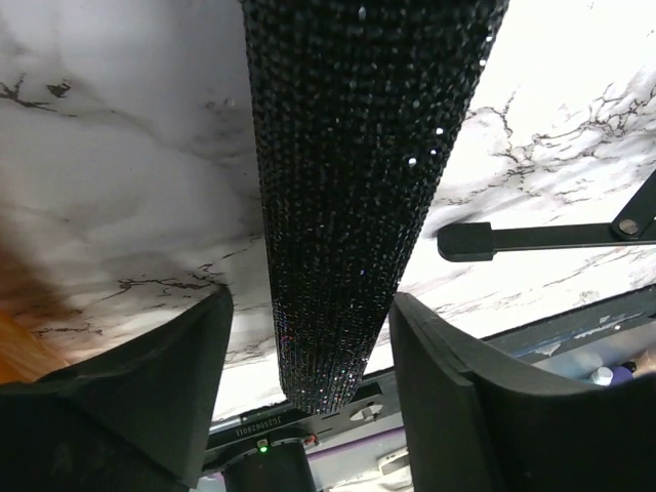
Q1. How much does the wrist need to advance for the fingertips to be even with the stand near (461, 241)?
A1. About 0.025 m, forward only.

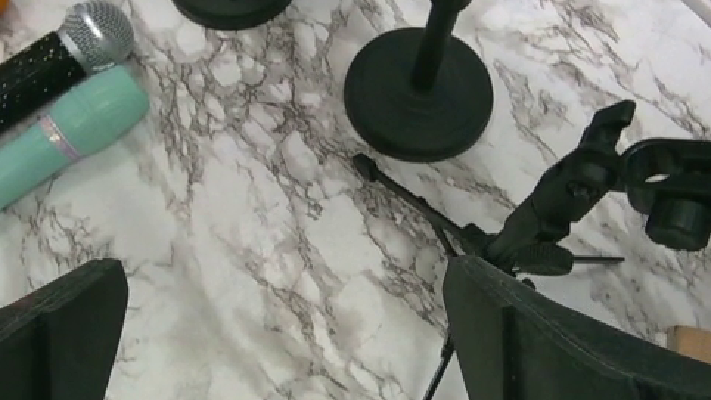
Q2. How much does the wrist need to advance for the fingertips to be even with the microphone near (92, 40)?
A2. About 0.267 m, forward only.

